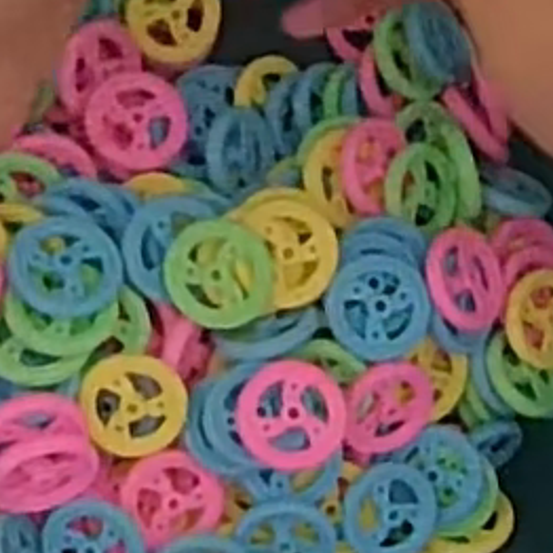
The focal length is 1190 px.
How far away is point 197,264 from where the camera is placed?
0.328 metres

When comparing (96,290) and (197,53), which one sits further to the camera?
(197,53)

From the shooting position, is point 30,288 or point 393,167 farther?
point 393,167

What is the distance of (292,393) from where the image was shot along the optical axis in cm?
32.1

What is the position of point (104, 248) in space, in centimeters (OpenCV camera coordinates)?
(-4.7, -0.7, 32.9)

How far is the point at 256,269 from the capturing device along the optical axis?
0.324m

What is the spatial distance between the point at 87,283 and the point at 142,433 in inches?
1.74

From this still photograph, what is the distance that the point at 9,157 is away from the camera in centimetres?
34.3

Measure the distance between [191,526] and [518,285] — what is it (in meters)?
0.120

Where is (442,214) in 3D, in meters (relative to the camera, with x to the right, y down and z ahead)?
(0.051, -0.019, 0.367)

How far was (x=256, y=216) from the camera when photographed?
1.075 ft

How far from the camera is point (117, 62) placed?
1.206 feet

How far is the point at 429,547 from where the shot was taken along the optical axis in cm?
35.5

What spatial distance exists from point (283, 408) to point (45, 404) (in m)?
0.063

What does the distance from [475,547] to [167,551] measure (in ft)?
0.313

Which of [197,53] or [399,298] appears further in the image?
[197,53]

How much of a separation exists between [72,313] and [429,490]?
0.115m

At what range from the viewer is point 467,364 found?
359mm

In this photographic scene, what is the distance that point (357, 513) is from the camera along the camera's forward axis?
1.110 ft

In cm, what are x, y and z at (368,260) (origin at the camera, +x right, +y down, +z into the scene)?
(2.6, -0.4, 33.8)
